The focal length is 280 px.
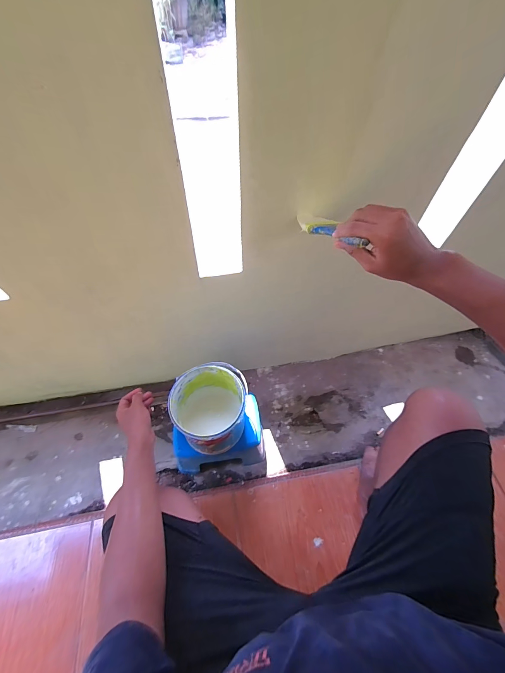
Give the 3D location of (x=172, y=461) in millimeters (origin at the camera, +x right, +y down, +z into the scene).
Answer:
(-256, 399, 890)

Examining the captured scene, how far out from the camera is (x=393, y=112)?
1.408ft

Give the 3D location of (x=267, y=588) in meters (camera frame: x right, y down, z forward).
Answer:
(0.024, 0.417, 0.462)

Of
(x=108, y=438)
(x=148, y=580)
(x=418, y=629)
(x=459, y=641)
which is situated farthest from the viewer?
(x=108, y=438)

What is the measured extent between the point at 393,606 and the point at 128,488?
0.43m

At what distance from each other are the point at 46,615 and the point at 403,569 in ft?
2.62

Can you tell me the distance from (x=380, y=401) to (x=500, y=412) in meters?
0.41

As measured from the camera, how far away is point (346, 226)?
1.248 feet

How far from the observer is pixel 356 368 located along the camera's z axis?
107.6 cm

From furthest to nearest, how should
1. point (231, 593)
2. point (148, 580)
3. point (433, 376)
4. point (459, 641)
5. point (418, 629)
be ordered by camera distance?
point (433, 376) > point (231, 593) > point (148, 580) > point (418, 629) > point (459, 641)

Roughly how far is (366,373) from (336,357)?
4.92 inches

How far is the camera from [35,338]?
0.68 meters

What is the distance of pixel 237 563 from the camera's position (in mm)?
482

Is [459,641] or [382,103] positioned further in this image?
[382,103]

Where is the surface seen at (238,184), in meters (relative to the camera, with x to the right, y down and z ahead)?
(-0.024, -0.263, 0.484)

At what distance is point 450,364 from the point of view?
3.446 feet

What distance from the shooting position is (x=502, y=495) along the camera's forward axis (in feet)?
2.68

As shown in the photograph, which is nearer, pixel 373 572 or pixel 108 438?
pixel 373 572

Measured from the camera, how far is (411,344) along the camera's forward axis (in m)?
1.12

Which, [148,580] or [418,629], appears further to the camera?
[148,580]

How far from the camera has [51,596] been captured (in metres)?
0.67

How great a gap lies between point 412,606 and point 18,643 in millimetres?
863

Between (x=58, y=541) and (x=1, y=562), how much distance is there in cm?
12.5
